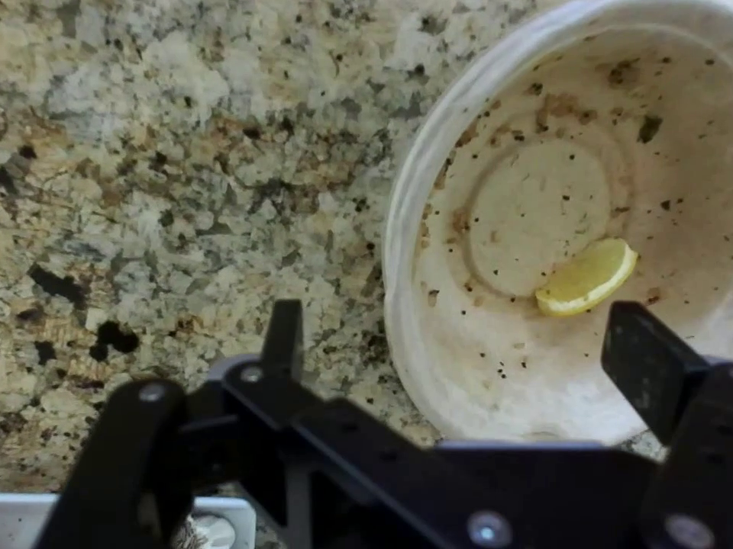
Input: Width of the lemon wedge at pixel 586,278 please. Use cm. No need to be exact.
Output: roughly 3 cm
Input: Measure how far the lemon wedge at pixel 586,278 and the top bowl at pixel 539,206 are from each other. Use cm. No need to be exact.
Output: roughly 5 cm
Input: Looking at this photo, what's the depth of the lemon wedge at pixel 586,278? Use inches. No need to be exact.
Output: roughly 11 in
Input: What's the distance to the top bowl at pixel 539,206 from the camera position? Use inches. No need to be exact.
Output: roughly 11 in
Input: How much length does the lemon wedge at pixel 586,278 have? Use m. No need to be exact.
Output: roughly 0.06 m
